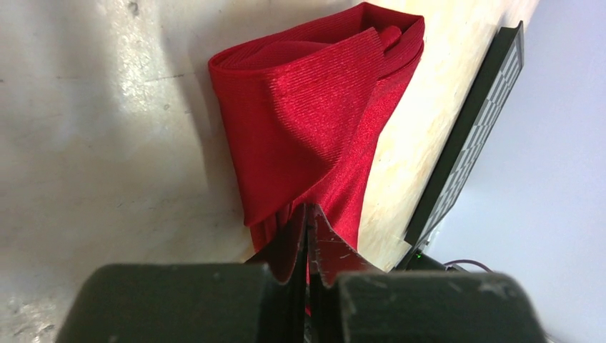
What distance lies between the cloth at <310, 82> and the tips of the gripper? 8.0 centimeters.
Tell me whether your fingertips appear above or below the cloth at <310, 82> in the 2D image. Below.
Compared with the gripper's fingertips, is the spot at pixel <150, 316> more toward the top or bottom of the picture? Bottom.
